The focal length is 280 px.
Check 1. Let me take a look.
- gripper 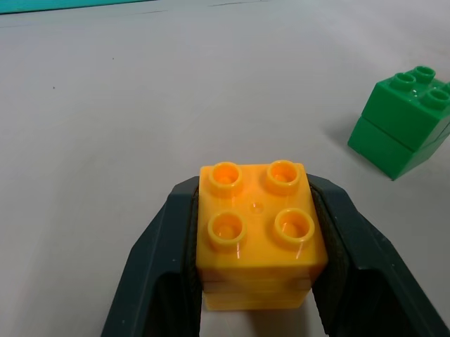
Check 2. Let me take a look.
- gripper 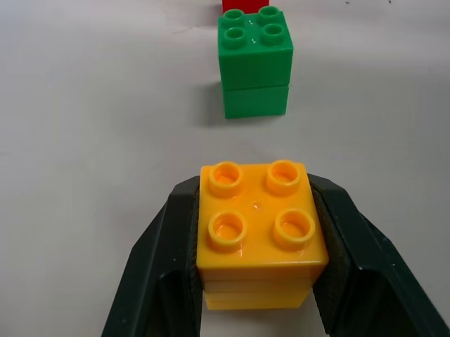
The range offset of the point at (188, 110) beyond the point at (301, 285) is 6 centimetres.
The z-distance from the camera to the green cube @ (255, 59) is 11 centimetres.
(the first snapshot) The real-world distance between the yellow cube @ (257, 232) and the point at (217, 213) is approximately 1 centimetre.
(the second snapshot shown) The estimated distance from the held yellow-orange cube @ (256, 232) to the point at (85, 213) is 7 centimetres.
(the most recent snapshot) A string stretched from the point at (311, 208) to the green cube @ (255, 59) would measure 7 centimetres.
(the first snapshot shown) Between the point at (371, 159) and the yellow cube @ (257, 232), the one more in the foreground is the yellow cube @ (257, 232).
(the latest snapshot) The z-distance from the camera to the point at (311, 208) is 8 centimetres.
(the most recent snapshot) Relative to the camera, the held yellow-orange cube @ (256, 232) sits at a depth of 7 centimetres.
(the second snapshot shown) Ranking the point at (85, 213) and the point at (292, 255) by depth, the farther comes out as the point at (85, 213).
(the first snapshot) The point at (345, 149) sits 15 centimetres from the camera.
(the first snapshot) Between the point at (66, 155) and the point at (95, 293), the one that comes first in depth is the point at (95, 293).
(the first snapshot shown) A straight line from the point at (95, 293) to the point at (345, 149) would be 13 centimetres long.
